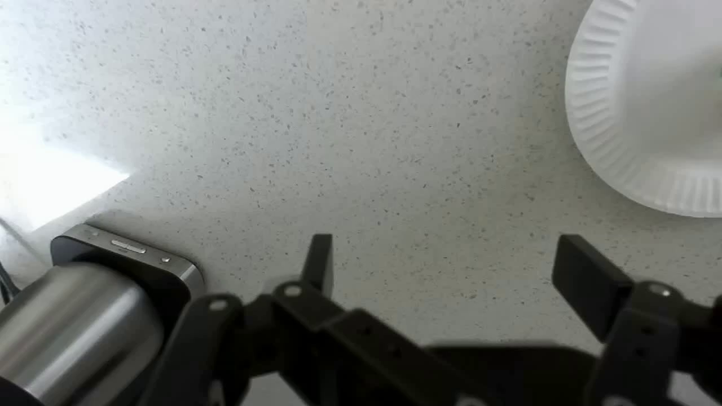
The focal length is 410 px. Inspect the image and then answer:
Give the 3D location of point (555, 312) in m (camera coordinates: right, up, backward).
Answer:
(0.189, -0.106, -0.408)

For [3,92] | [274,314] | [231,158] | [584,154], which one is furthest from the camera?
[3,92]

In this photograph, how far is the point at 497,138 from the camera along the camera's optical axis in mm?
343

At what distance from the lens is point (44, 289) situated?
1.353 feet

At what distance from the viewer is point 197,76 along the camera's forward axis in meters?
0.376

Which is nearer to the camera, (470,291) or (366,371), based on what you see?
(366,371)

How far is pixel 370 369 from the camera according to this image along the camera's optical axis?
0.268ft

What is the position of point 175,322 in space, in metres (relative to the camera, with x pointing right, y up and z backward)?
(-0.213, -0.133, -0.467)

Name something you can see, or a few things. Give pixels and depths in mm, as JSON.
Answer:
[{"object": "speckled counter", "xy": [395, 124], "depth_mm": 356}]

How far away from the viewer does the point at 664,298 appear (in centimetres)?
11.3

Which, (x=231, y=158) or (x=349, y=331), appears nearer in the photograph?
(x=349, y=331)

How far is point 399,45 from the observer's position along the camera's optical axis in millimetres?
326

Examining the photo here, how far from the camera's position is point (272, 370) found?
11.7 cm

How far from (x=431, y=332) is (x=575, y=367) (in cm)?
38.1

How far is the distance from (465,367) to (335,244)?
34.2 centimetres

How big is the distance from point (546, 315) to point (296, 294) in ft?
1.207

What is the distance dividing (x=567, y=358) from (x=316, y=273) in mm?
72

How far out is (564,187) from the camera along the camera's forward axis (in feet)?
1.145
